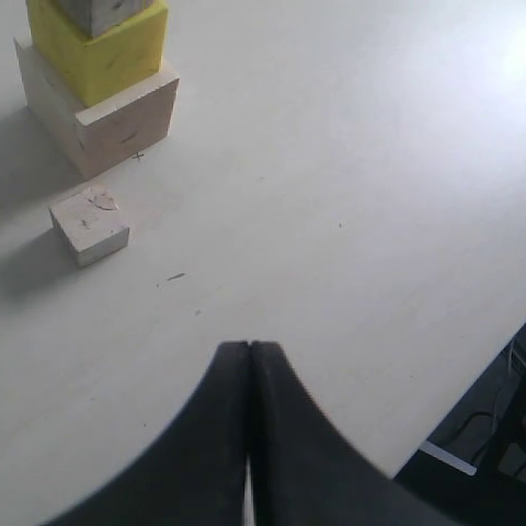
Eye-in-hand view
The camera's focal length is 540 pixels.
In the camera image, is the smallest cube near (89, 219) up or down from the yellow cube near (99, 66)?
Down
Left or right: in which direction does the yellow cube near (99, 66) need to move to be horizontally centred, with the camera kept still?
Right
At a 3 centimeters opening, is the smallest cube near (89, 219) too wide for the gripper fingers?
Yep
